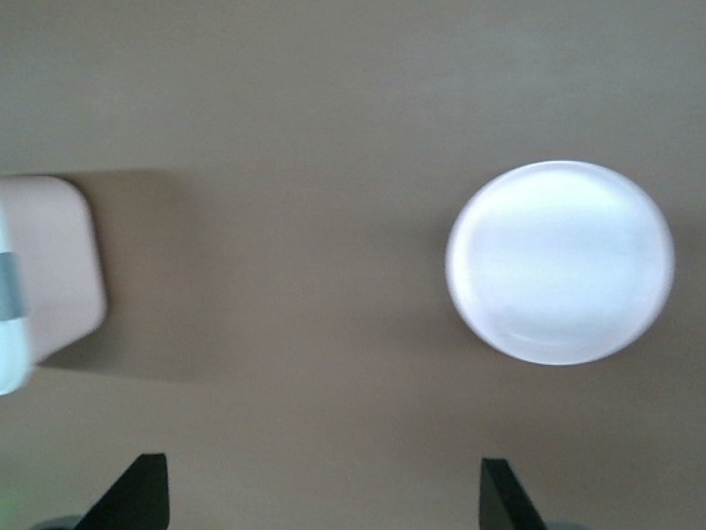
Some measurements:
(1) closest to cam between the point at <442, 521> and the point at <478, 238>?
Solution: the point at <478, 238>
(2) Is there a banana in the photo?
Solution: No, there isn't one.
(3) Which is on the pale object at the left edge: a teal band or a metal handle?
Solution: Band
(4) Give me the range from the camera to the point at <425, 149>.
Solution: 49.8 cm
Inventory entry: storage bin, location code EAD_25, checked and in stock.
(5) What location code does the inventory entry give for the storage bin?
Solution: EAD_25
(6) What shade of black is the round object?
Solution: White
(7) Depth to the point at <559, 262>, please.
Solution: 47.2 cm
